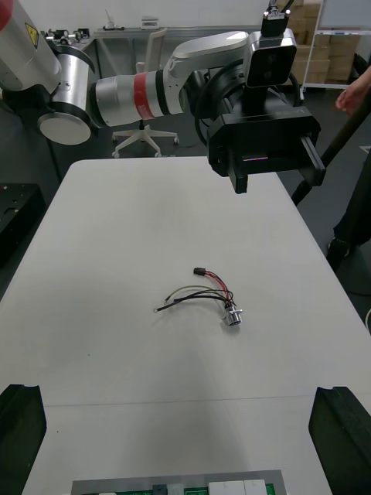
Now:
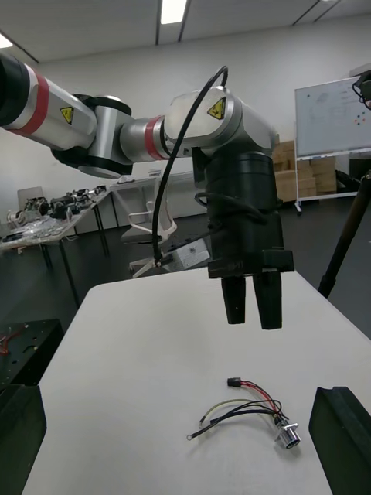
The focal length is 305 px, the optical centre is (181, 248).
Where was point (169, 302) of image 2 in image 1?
[150, 189]
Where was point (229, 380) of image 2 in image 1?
[195, 269]
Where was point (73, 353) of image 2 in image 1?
[57, 228]
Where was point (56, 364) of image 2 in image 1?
[40, 237]
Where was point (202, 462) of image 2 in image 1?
[164, 328]
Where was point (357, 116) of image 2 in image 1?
out of view
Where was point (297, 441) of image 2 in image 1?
[239, 321]
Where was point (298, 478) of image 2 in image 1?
[233, 346]
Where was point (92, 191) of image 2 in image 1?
[72, 35]
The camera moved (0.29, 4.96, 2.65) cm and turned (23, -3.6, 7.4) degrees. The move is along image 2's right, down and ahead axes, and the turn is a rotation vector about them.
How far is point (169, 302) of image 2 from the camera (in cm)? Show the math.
In image 1: (150, 189)
Lens distortion: small
With the camera's turn undone = (150, 189) rotated by (-23, 3.6, -7.4) degrees = (170, 316)
Shift in y = 316 - 302 = 14 px
Pixels from centre = 316 - 248 = 68 px
Depth = (focal length * move down - pixels from centre * move ahead) / shift = (305 * 4.96 - 68 * 2.65) / 14 = (1512.8 - 180.2) / 14 = 1332.6 / 14 = 95.2 cm
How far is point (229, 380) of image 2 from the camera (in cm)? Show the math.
In image 1: (195, 269)
Lens distortion: small
With the camera's turn undone = (195, 269) rotated by (-23, 3.6, -7.4) degrees = (229, 399)
Shift in y = 399 - 380 = 19 px
Pixels from centre = 399 - 248 = 151 px
Depth = (focal length * move down - pixels from centre * move ahead) / shift = (305 * 4.96 - 151 * 2.65) / 19 = (1512.8 - 400.15) / 19 = 1112.65 / 19 = 58.6 cm
